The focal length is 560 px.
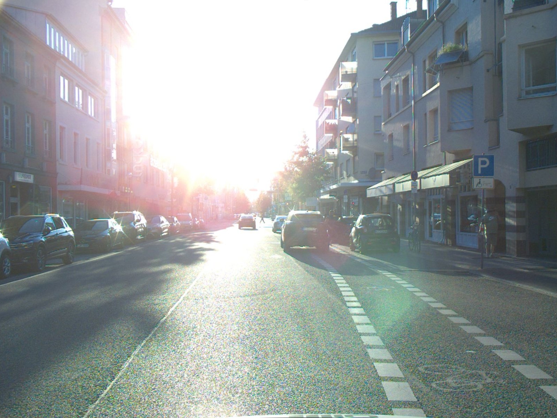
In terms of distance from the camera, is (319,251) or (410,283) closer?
(410,283)

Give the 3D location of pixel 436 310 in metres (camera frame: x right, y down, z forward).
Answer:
(2.56, 1.57, 9.01)

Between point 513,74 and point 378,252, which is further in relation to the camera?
point 378,252

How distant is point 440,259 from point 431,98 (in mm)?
11448

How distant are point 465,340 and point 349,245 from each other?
21.6 meters

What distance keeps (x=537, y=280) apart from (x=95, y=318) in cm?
987

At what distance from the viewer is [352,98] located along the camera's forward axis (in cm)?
4920

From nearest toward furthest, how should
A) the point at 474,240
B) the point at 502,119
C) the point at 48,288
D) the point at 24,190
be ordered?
1. the point at 48,288
2. the point at 502,119
3. the point at 474,240
4. the point at 24,190

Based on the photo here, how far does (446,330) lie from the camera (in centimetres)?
762

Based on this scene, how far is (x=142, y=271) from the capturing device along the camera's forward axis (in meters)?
15.8

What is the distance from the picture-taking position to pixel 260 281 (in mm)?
12983

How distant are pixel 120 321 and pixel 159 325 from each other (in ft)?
2.45

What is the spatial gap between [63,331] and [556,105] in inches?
589

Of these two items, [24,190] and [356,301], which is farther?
[24,190]

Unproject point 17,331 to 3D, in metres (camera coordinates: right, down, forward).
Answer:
(-3.59, 1.61, 7.93)

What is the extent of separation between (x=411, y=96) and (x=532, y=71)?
13926mm

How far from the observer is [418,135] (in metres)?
30.7

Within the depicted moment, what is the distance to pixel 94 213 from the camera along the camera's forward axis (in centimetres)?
4058

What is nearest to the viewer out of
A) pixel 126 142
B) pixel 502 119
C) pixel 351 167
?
pixel 502 119

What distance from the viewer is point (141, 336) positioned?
286 inches

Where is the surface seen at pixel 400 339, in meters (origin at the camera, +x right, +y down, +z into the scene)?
(1.54, 1.56, 7.01)

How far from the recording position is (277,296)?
10946mm

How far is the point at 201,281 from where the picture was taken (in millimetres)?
13079
